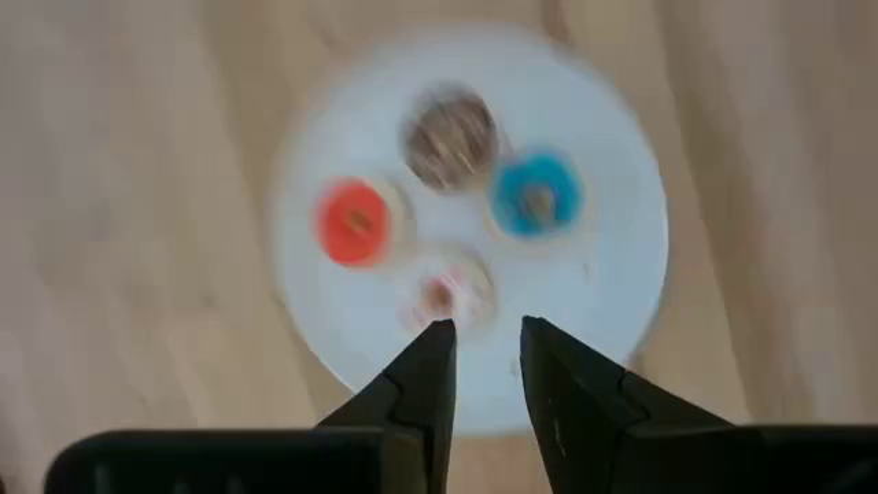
Q1. Moving the white plate at column 590, row 287 the least distance sideways to touch a side border, which border, left or right, would it touch?
A1. right

Q2. Which way, right or left, is the wrong direction to pan the camera to centre the white plate at column 590, row 287?
A2. left

